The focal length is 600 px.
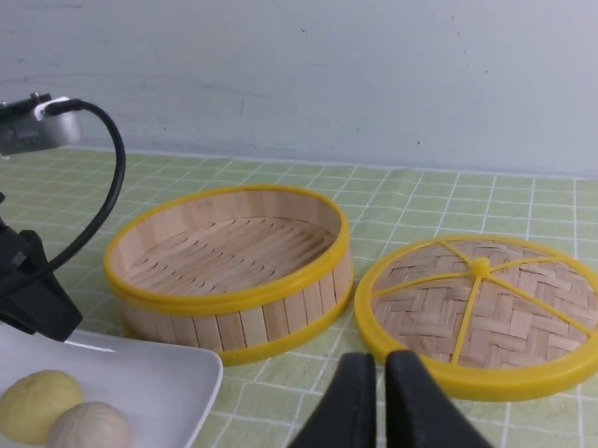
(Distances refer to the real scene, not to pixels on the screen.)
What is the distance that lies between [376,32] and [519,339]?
479mm

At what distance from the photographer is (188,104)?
95.8 cm

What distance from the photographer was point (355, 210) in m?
0.75

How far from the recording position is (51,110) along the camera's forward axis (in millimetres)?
403

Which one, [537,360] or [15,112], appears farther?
[537,360]

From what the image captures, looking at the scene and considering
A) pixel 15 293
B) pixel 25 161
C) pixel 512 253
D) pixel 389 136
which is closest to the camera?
pixel 15 293

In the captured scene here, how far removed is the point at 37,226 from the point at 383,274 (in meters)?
0.47

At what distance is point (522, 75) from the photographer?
2.429 feet

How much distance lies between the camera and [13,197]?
2.956 feet

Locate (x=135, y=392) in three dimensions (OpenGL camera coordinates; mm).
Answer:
(-125, -130, -478)

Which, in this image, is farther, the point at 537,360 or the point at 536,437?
the point at 537,360

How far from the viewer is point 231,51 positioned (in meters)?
0.89

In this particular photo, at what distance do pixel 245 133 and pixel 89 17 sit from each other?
284 mm

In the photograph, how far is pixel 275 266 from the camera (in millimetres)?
585

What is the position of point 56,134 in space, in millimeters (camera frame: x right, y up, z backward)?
(-153, 57, -404)

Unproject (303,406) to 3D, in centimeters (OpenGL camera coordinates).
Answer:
(0.3, -13.8, -45.3)

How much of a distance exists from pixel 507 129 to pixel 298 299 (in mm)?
432

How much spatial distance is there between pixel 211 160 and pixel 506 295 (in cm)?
57.9

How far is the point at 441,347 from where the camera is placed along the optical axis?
0.47m

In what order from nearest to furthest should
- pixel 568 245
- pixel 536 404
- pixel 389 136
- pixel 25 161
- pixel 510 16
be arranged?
pixel 536 404
pixel 568 245
pixel 510 16
pixel 389 136
pixel 25 161

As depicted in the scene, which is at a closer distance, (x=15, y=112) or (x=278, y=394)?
(x=15, y=112)

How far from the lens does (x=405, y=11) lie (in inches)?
30.01

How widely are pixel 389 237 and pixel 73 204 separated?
44.5cm
